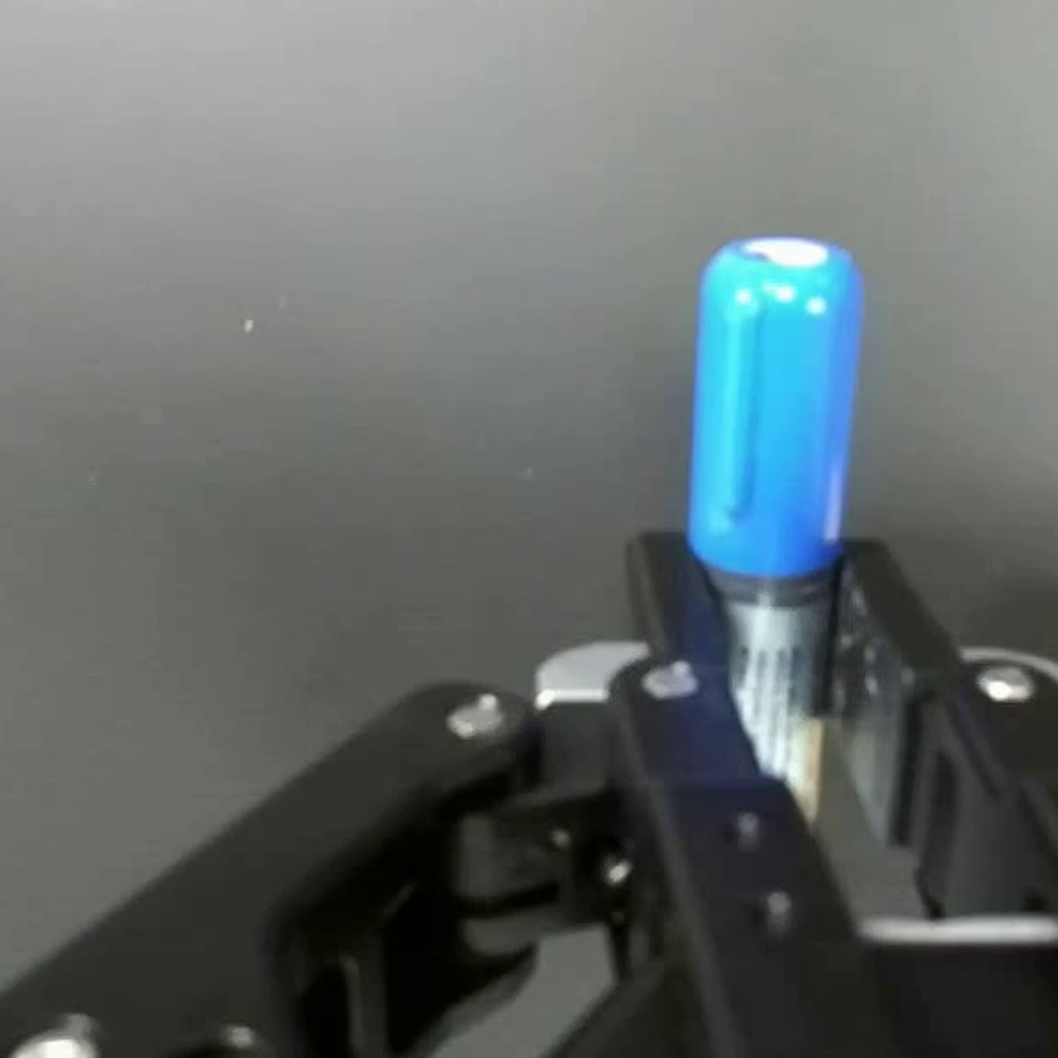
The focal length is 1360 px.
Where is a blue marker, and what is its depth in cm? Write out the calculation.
Pixel: (783, 280)
Edge pixels: (689, 513), (840, 526)
Size in the image = sqrt((840 - 689)^2 + (526 - 513)^2) = 152 px
Physical size ≈ 1.8 cm
Distance from the camera = focal length * physical size / size in the image = 1360 * 1.8 / 152 = 16.1 cm
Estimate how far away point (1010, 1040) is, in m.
0.086
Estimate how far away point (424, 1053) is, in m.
0.114
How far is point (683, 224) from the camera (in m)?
0.250
